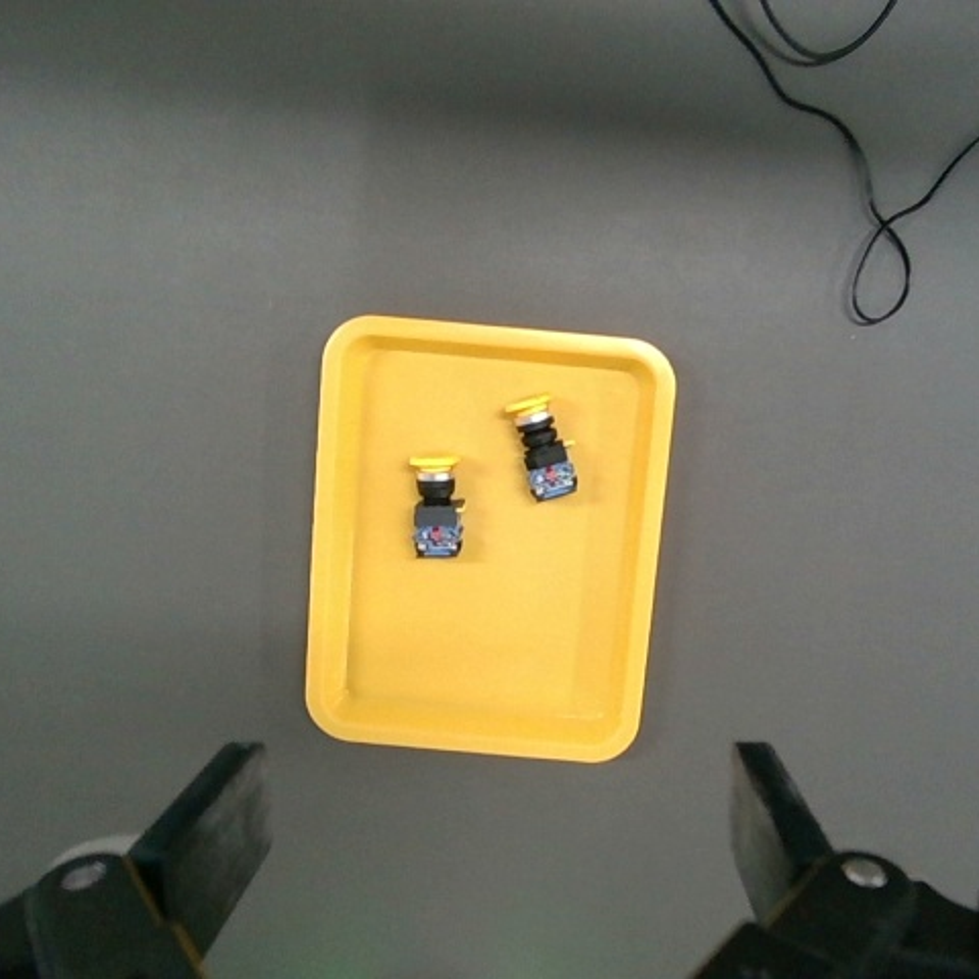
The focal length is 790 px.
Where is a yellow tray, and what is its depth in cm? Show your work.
Pixel: (504, 647)
Endpoints: (466, 749), (503, 328)
Apparent size = √((503 − 466)² + (749 − 328)²) = 423 px
Actual size ≈ 33.2 cm
Depth = focal length × actual size / apparent size = 790 × 33.2 / 423 = 62.0 cm
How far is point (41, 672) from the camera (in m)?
0.655
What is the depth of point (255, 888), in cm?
67.6
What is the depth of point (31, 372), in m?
0.625
